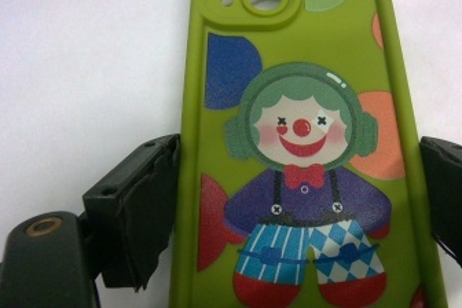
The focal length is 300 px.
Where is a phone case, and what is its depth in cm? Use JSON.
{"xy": [301, 230], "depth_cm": 7.9}
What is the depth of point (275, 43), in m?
0.098
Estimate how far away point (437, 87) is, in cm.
11.4
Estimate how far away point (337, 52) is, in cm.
9.7
